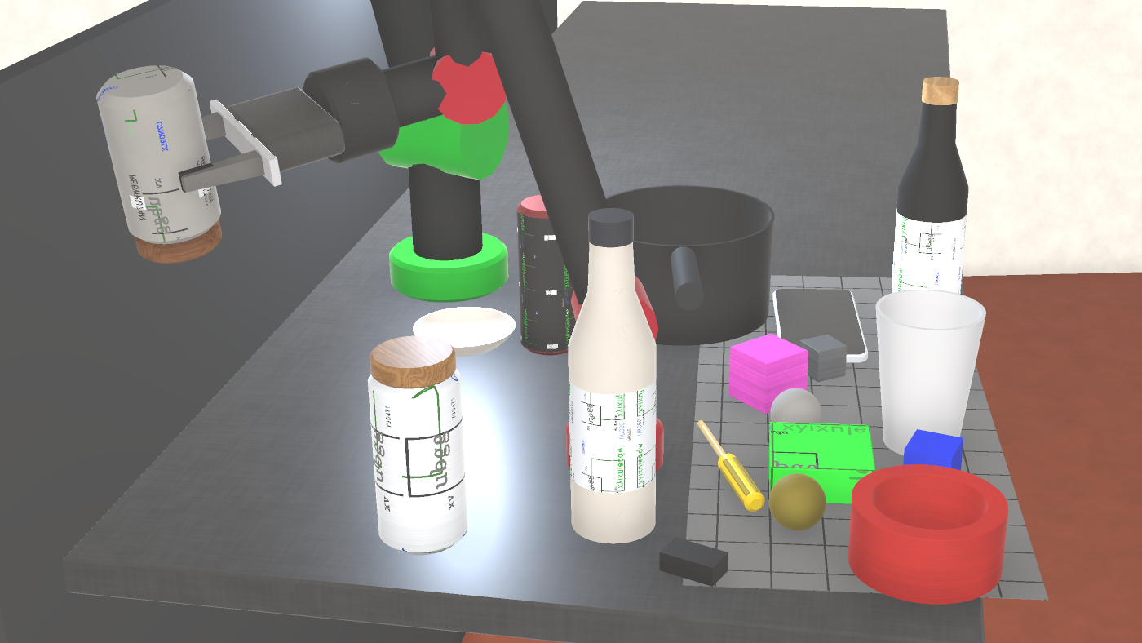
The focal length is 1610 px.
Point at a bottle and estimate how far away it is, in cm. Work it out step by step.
Location: (932, 198)
Opposite edges: (899, 183), (968, 188)
Span in pixels = √((968 - 899)² + (188 - 183)²) = 69 px
True span ≈ 5.8 cm
Depth = focal length · true span / span in pixels = 1610 · 5.8 / 69 = 135.3 cm
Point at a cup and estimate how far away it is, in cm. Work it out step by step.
Location: (926, 361)
Opposite edges: (929, 290), (938, 432)
Span in pixels = √((938 - 929)² + (432 - 290)²) = 142 px
True span ≈ 11.3 cm
Depth = focal length · true span / span in pixels = 1610 · 11.3 / 142 = 128.1 cm
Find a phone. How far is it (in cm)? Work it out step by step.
Location: (820, 318)
Opposite edges: (776, 325), (860, 325)
Span in pixels = 860 - 776 = 84 px
True span ≈ 7.5 cm
Depth = focal length · true span / span in pixels = 1610 · 7.5 / 84 = 143.8 cm
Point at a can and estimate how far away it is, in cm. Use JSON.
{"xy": [542, 282], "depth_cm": 138.9}
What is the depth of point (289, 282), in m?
1.65
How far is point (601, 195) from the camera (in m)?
1.13
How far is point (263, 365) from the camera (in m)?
1.41
